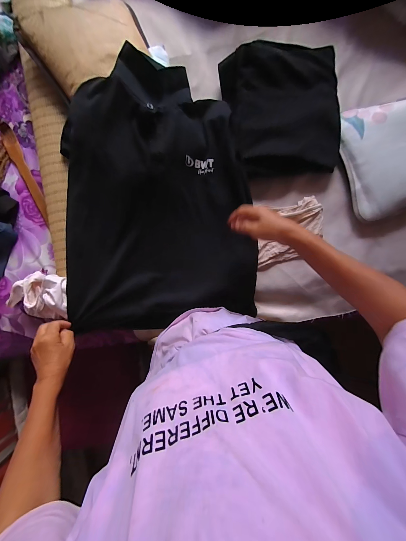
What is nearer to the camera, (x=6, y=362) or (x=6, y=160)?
(x=6, y=160)

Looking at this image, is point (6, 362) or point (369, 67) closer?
point (369, 67)

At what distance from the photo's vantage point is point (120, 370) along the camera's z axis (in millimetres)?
639

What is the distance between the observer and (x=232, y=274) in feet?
1.717

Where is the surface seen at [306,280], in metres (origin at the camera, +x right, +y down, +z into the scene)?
(0.249, 0.024, 0.526)

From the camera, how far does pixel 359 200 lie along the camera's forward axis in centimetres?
48.9

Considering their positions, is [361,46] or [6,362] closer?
[361,46]

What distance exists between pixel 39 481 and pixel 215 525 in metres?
0.313

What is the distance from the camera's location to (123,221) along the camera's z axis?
0.489 meters

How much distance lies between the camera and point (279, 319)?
531mm

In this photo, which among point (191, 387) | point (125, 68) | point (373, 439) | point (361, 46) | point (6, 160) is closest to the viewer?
point (373, 439)

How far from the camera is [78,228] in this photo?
1.558 ft

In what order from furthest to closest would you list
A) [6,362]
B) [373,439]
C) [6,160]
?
[6,362] > [6,160] > [373,439]

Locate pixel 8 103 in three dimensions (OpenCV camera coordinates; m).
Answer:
(-0.510, -0.437, 0.570)

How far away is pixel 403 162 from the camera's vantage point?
45.3 cm

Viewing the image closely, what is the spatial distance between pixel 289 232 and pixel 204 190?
0.253m

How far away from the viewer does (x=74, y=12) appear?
44.6 cm

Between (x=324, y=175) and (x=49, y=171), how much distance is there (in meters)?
0.634

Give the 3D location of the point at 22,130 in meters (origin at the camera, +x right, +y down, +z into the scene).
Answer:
(-0.469, -0.364, 0.566)

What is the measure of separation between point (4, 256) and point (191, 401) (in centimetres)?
63.8

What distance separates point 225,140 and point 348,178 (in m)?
0.291

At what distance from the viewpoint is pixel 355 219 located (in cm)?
50.3

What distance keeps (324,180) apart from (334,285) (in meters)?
0.306
